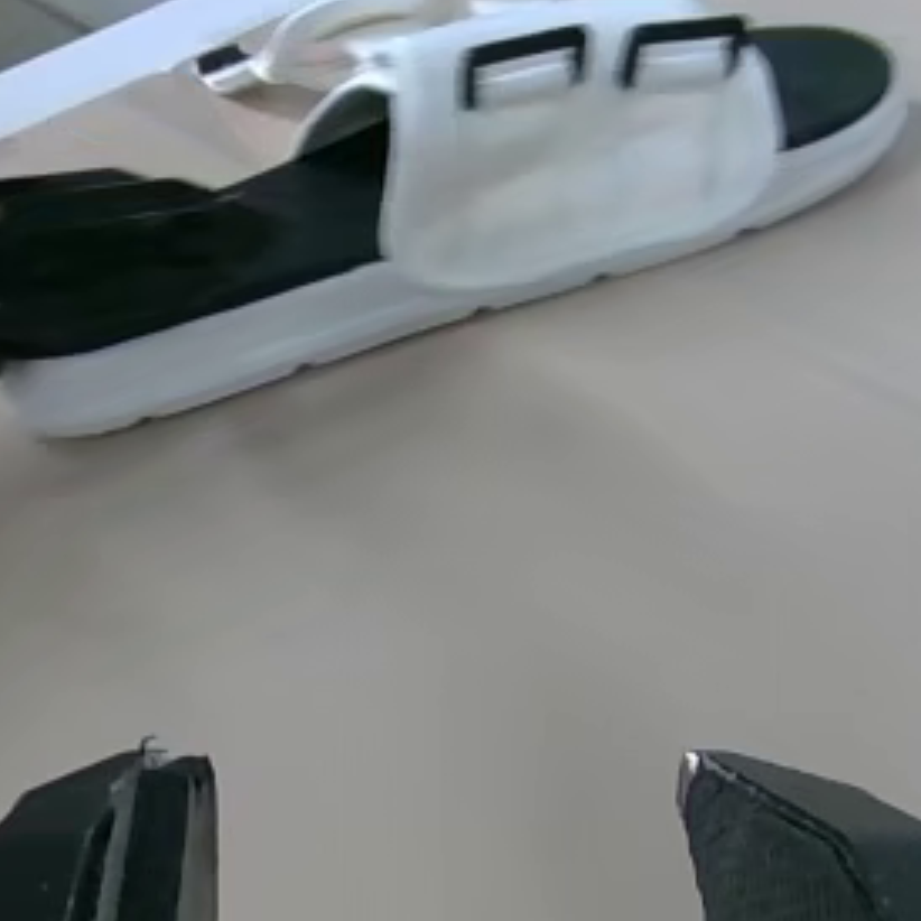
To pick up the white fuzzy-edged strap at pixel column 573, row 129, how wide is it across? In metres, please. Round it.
0.07 metres.
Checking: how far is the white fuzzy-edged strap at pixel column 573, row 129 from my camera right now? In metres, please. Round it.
0.35 metres.
